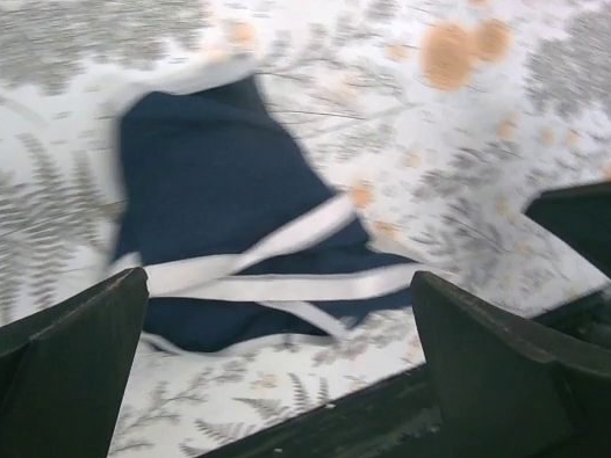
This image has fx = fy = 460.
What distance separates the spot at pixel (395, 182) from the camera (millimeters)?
About 332 millimeters from the camera.
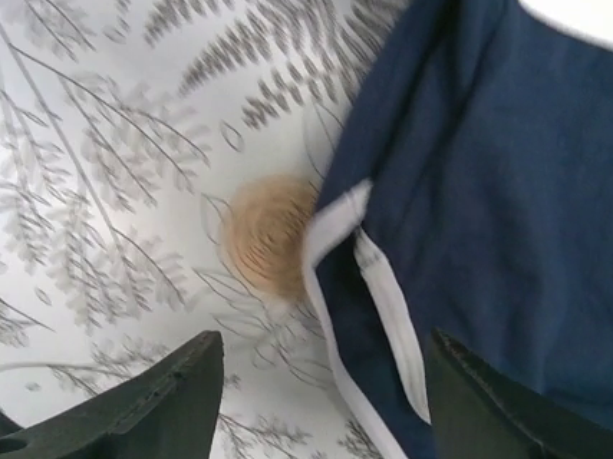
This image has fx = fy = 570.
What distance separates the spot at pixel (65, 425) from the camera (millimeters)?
About 85 millimeters from the camera.
